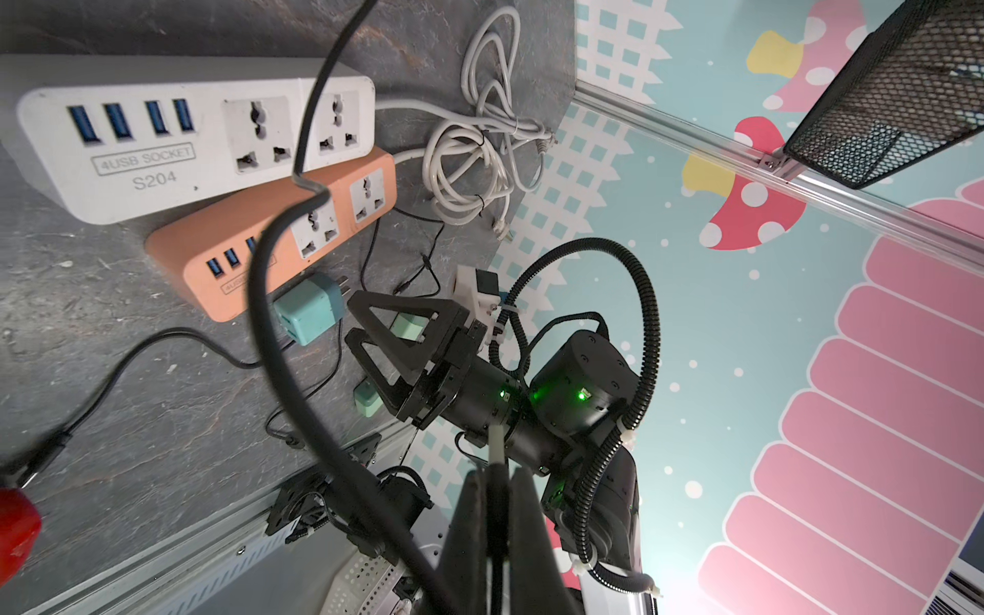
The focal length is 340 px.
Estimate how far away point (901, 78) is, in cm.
26.2
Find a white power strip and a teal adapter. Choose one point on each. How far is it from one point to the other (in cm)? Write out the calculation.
White power strip: pixel (131, 135), depth ≈ 13.5 cm
Teal adapter: pixel (309, 308), depth ≈ 27.3 cm
Gap across the image ≈ 6.8 cm
Depth gap = 27.3 - 13.5 = 13.8 cm
Total distance = sqrt(gap across the image^2 + depth gap^2) = sqrt(6.8^2 + 13.8^2) = 15.4 cm
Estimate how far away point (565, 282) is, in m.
0.756
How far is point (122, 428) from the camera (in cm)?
21.3
